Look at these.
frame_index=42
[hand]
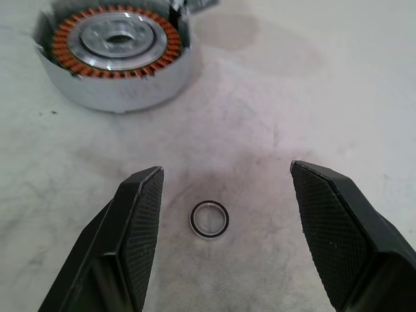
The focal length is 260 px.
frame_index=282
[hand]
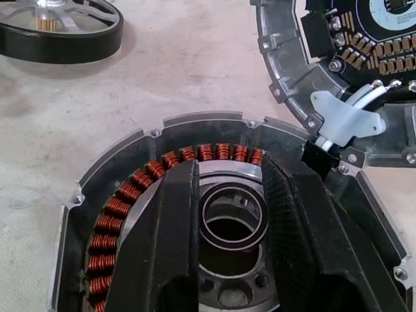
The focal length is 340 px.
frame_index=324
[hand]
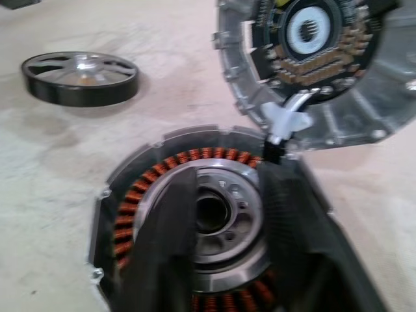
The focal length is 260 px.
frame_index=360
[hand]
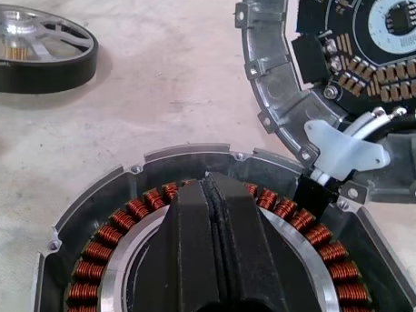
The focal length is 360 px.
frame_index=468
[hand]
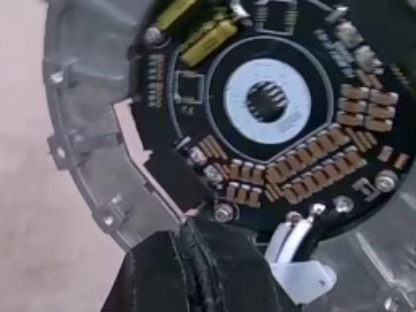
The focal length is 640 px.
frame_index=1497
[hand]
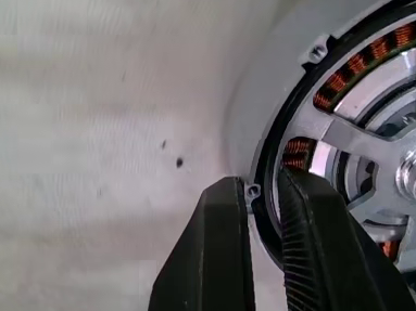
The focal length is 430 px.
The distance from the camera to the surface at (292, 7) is 4.7 inches.
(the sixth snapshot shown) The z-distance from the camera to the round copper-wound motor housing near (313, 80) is 3.8 inches.
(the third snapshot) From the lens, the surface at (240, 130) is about 5.0 inches away.
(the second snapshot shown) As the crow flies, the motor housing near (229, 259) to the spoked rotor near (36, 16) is 6.8 inches.
